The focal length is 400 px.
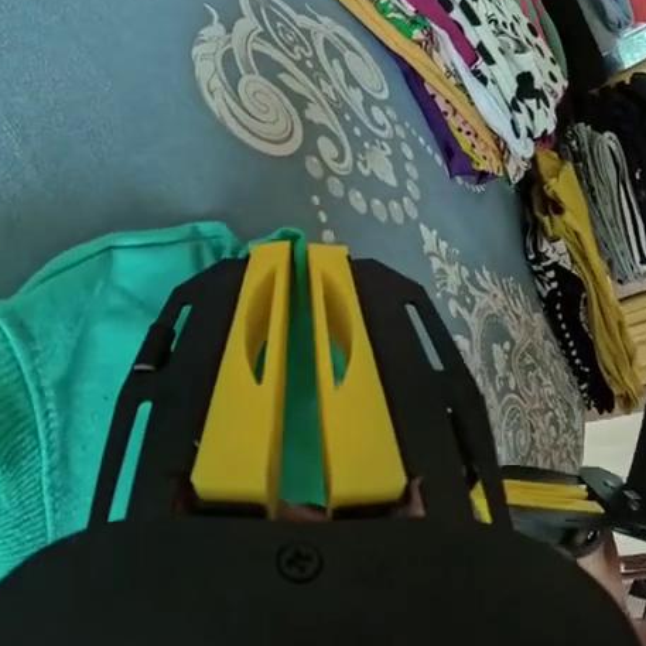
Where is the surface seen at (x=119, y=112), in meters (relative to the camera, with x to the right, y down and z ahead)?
(-0.145, -0.146, 0.233)

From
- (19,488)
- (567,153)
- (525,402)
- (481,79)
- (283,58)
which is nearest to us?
(19,488)

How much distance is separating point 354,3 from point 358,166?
1.039 ft

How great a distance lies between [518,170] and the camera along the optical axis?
1.894ft

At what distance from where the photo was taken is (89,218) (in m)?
0.213

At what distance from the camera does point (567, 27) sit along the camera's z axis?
0.802 m

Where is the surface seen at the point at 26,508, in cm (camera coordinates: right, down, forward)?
(-13.6, 9.3, 14.6)

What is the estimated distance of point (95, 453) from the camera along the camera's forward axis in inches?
7.35

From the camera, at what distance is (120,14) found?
0.237 meters

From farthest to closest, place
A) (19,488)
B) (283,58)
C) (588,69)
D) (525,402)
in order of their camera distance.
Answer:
(588,69) → (525,402) → (283,58) → (19,488)

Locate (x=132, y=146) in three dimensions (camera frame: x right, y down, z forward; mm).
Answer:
(-133, -120, 238)

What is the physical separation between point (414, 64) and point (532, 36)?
392mm

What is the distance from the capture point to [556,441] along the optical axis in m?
0.696

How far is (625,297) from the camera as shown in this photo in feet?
6.129

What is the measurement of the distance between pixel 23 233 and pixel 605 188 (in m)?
1.436

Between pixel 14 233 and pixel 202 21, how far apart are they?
0.908 ft

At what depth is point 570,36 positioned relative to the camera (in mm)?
815

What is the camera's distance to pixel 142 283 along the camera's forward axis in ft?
0.713

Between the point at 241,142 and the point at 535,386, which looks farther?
the point at 535,386

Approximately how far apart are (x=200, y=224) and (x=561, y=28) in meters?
1.215

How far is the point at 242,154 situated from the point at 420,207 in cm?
27.6

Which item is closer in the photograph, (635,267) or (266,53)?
(266,53)

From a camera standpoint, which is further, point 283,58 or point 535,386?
point 535,386
